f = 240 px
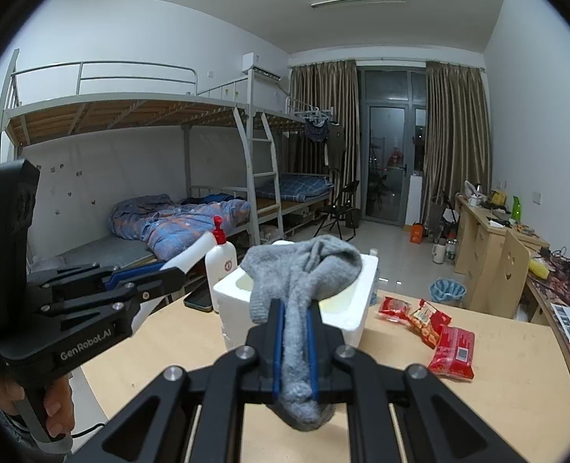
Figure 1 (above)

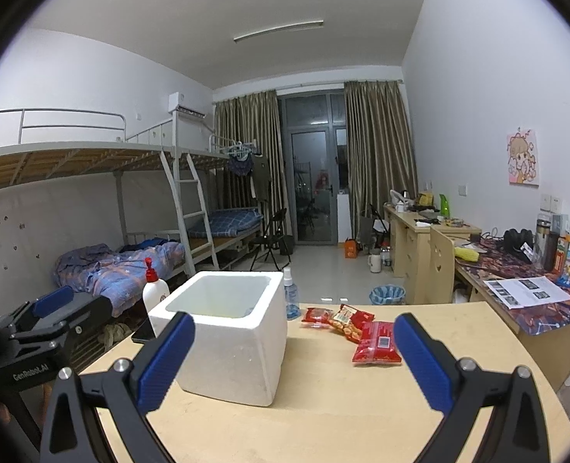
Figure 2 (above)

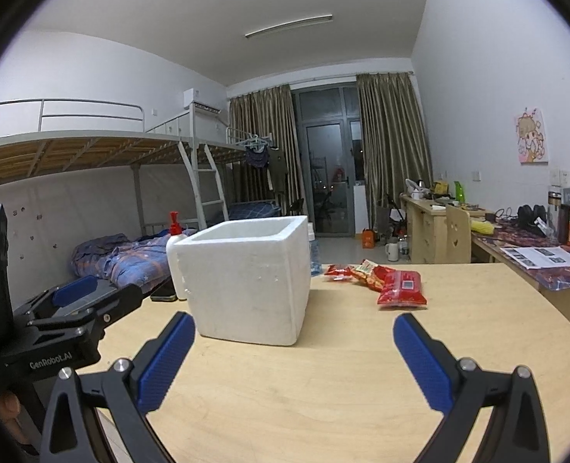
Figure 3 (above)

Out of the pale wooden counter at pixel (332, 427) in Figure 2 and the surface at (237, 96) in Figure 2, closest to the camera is the pale wooden counter at pixel (332, 427) in Figure 2.
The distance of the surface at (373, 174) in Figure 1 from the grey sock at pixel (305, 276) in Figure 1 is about 3.86m.
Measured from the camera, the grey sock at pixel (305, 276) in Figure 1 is 0.13m away.
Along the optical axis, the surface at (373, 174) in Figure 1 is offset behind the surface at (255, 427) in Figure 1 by 3.37m.
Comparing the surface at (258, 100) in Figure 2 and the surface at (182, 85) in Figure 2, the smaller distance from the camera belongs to the surface at (182, 85) in Figure 2.
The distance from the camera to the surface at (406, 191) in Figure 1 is 3.34m.
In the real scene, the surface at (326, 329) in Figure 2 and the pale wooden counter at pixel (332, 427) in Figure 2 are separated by 0.26m, point to point.
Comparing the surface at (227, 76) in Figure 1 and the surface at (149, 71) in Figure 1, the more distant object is the surface at (227, 76) in Figure 1.
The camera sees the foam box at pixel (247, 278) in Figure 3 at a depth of 0.30m.
